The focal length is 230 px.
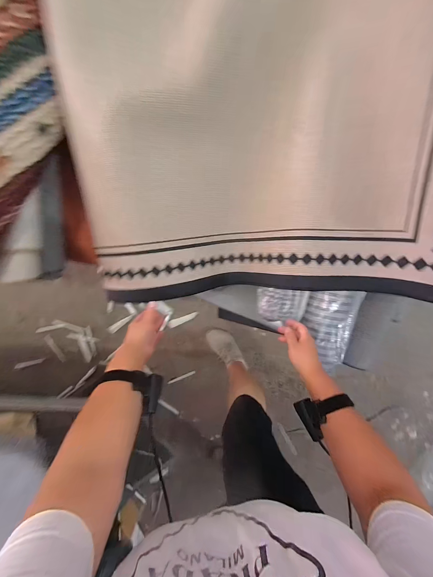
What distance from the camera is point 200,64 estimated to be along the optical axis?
0.47m

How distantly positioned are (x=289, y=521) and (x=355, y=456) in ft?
0.49

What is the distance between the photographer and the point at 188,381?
117.2 cm

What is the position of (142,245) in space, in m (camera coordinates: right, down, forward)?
(-0.183, -0.108, 0.580)

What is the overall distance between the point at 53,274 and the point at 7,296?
1.931 ft

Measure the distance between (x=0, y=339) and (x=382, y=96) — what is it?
5.365 feet

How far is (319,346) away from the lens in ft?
1.97

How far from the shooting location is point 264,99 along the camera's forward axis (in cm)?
49.6

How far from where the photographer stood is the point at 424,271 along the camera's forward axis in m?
0.49

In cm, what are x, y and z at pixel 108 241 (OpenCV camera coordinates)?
(-26.6, -11.8, 57.8)

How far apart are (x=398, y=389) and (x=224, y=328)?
2.915ft

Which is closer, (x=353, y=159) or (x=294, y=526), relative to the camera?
(x=294, y=526)

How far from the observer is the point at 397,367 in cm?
109.3

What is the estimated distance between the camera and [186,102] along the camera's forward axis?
1.605 feet

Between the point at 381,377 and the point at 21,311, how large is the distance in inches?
66.53

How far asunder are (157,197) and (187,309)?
1.937ft

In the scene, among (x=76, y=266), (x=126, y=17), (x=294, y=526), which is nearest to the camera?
(x=294, y=526)

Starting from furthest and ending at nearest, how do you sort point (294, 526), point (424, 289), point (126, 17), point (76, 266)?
point (76, 266) → point (126, 17) → point (424, 289) → point (294, 526)

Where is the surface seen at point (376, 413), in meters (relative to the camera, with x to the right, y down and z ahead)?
(0.785, 0.608, 1.149)

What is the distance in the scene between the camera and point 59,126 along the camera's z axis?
530 mm

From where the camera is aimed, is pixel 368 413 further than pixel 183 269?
Yes

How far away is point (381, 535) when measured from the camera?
0.24 m

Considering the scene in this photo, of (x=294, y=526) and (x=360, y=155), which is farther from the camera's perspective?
(x=360, y=155)
